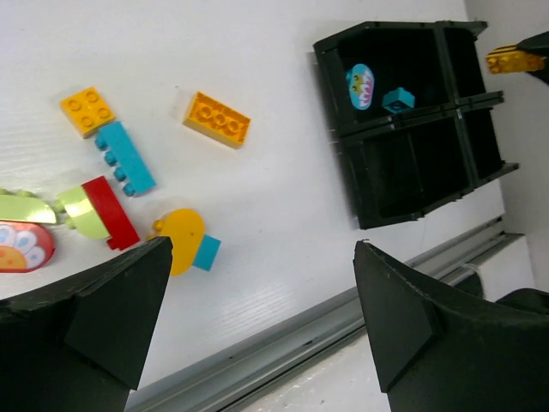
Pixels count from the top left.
From the camera's perspective, should a hand pushing the cyan lego at pixel column 399, row 100 sideways toward the gripper start on its right or left side?
Options: right | left
Answer: right
Is it accurate to tell a viewer of this photo that the yellow lego at pixel column 210, row 118 sits on the left side of the cyan lego at pixel column 399, row 100?
Options: yes | no
Answer: yes
In the camera image, which side of the yellow lego at pixel column 210, row 118, left or right, is the one farther from the gripper?
Options: left | right
Answer: left
